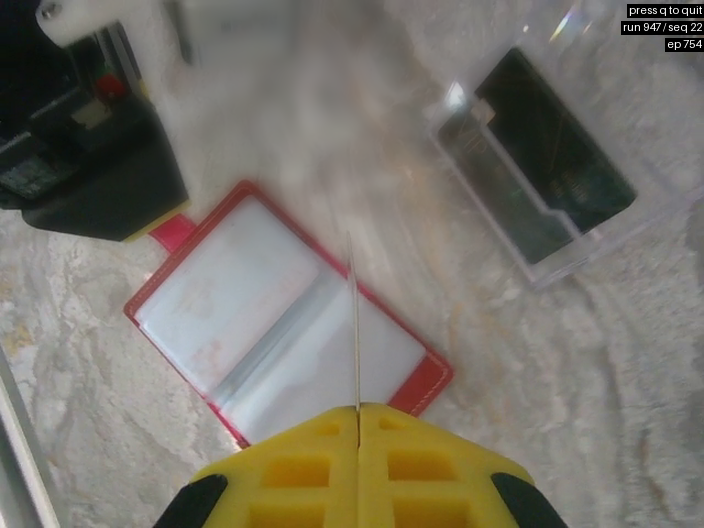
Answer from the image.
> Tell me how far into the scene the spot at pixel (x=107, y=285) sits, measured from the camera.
0.253 metres.
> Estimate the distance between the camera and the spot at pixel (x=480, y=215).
0.229 metres.
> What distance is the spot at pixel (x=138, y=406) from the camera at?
0.238 metres.
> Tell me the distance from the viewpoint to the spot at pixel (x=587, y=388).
0.207 metres.
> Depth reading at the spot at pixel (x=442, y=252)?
0.228 metres.
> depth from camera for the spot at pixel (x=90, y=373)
0.245 metres.
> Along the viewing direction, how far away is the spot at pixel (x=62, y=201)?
0.153 metres.
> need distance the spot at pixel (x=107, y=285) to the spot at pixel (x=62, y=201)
0.114 metres.
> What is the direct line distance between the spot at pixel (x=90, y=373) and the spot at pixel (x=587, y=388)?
0.268 metres.
